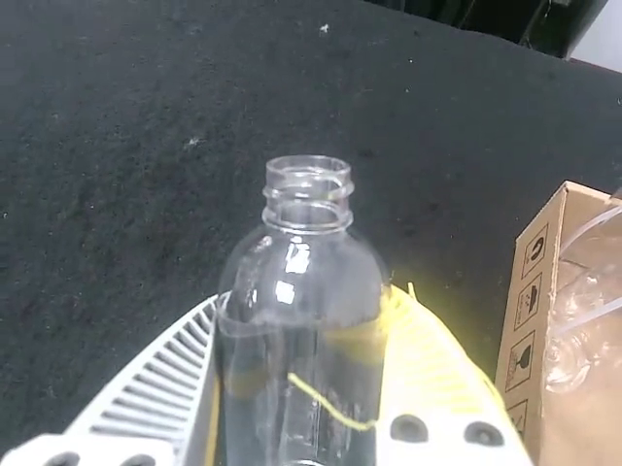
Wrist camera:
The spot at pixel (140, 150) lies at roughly 28.2 cm from the camera.
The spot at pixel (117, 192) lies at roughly 26.2 cm from the camera.
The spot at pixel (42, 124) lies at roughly 28.5 cm from the camera.
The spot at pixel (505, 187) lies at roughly 29.5 cm from the camera.
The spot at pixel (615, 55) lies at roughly 138.6 cm from the camera.
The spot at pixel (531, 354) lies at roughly 19.5 cm from the camera.
